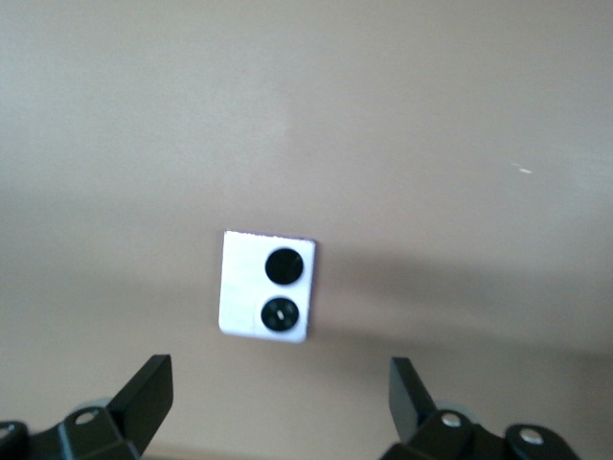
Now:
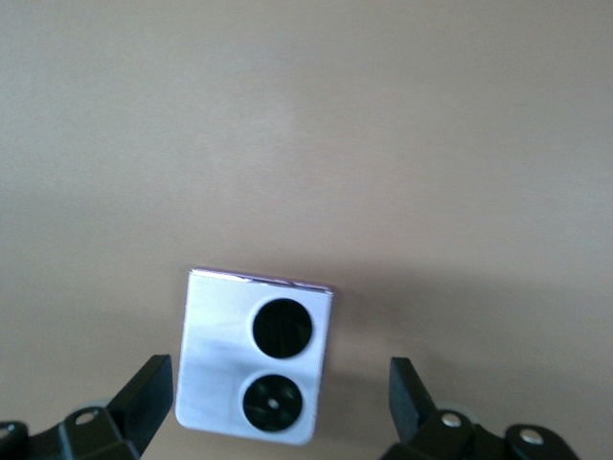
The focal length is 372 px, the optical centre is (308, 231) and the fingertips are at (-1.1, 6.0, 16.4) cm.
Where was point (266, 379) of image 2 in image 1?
[275, 298]
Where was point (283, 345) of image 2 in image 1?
[284, 276]
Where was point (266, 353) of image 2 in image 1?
[274, 282]
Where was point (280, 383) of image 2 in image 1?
[284, 301]
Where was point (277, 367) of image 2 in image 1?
[281, 291]
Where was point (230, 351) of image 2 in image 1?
[252, 282]
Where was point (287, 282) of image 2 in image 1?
[287, 238]
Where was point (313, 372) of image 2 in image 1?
[305, 294]
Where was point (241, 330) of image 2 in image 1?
[258, 268]
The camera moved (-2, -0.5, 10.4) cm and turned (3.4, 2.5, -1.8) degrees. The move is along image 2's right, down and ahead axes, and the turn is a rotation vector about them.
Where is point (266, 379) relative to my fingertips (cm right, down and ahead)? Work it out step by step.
Same point in image 1: (275, 298)
Lens distortion: small
Corrected for the turn = (275, 298) rotated by (-3.4, -2.5, 1.8) degrees = (256, 320)
Shift in y = 320 - 379 = -59 px
Pixels from centre = 320 - 231 = 89 px
Depth = (focal length * move down - pixels from centre * move ahead) / shift = (372 * (-0.5) - 89 * 10.4) / (-59) = (-186 - 925.6) / (-59) = -1111.6 / (-59) = 18.8 cm
Right of the camera = (x - centre x) * depth / focal length = (266 - 308) * 18.8 / 372 = -2.1 cm
Down from the camera = (y - centre y) * depth / focal length = (379 - 231) * 18.8 / 372 = 7.5 cm
From the fingertips = (right, down, depth) - fingertips = (-2.1, 7.5, 18.8) - (-1.1, 6.0, 16.4) = (-1.0, 1.5, 2.4) cm
Between the fingers? no
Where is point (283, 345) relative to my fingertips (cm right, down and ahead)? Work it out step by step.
Same point in image 1: (284, 276)
Lens distortion: small
Corrected for the turn = (284, 276) rotated by (-3.4, -2.5, 1.8) degrees = (266, 298)
Shift in y = 298 - 345 = -47 px
Pixels from centre = 298 - 231 = 67 px
Depth = (focal length * move down - pixels from centre * move ahead) / shift = (372 * (-0.5) - 67 * 10.4) / (-47) = (-186 - 696.8) / (-47) = -882.8 / (-47) = 18.8 cm
Right of the camera = (x - centre x) * depth / focal length = (283 - 308) * 18.8 / 372 = -1.3 cm
Down from the camera = (y - centre y) * depth / focal length = (345 - 231) * 18.8 / 372 = 5.8 cm
From the fingertips = (right, down, depth) - fingertips = (-1.3, 5.8, 18.8) - (-1.1, 6.0, 16.4) = (-0.2, -0.2, 2.4) cm
Between the fingers? no
